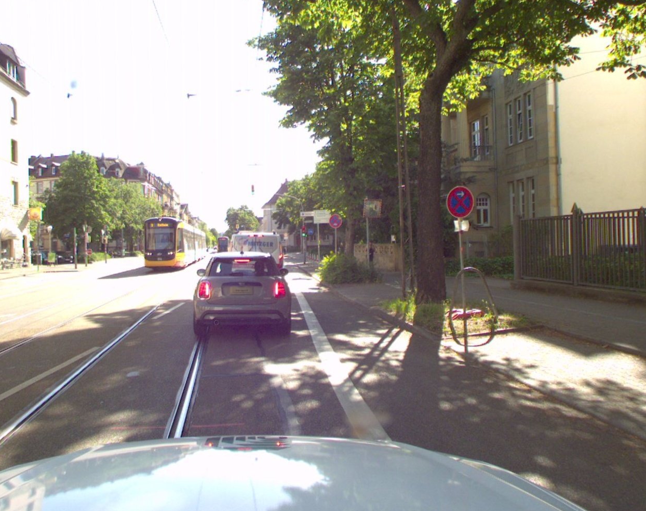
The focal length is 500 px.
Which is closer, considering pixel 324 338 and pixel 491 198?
pixel 324 338

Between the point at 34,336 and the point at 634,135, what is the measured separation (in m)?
25.9

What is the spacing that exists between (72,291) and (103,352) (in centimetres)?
1212

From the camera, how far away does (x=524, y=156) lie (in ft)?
86.4

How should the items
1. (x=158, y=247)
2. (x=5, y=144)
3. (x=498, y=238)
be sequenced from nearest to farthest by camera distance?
(x=498, y=238), (x=158, y=247), (x=5, y=144)

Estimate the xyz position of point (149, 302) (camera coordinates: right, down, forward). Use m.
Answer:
(-4.96, 1.30, 13.60)

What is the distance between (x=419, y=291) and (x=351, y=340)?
3.62 m

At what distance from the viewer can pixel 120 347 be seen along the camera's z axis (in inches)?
292

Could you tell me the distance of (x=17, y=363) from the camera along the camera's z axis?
622 cm

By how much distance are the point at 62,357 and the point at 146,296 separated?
8.64 meters

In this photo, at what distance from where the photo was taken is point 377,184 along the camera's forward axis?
23.7m

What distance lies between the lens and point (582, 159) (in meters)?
24.6

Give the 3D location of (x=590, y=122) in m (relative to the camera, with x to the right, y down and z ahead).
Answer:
(11.52, -5.84, 24.60)

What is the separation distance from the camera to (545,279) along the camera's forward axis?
15103 millimetres

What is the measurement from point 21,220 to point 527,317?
41.1 m

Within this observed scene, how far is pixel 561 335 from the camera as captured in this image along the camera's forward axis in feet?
29.2

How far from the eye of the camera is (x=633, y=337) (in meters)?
8.18

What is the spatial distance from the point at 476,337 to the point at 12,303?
12733mm

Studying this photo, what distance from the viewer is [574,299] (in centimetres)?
1279

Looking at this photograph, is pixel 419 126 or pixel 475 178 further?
pixel 475 178

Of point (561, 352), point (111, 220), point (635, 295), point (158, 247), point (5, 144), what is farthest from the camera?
point (111, 220)

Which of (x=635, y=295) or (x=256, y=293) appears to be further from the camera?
(x=635, y=295)

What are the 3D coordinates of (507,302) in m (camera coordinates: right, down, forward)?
(4.05, 1.06, 12.49)
